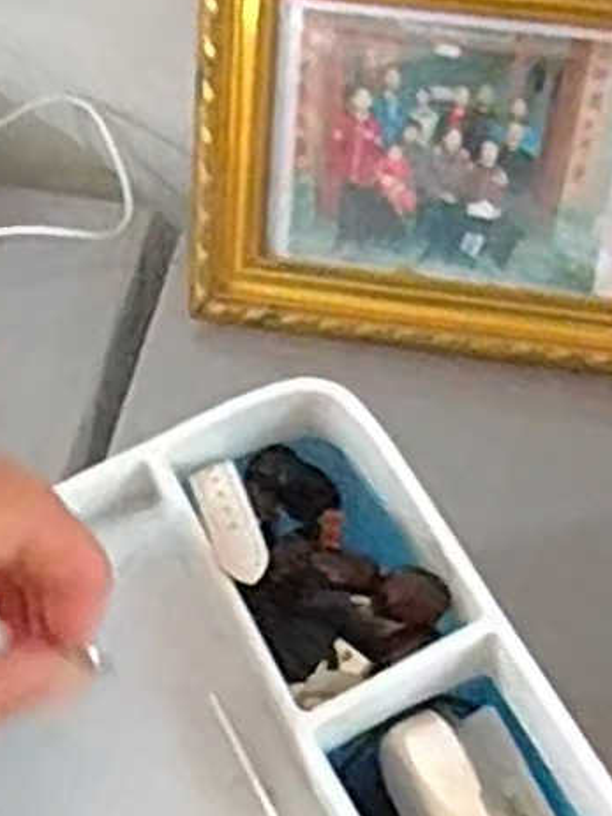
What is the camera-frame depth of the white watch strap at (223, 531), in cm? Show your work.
Opposite edges: (206, 465), (254, 585)
Physical span parallel to the image plane: about 3.7 cm
Span in the image = sqrt((254 - 206)^2 + (585 - 465)^2) = 129 px
Focal length: about 1290 px
Distance from the camera = focal length * physical span / span in the image = 1290 * 3.7 / 129 = 37.0 cm
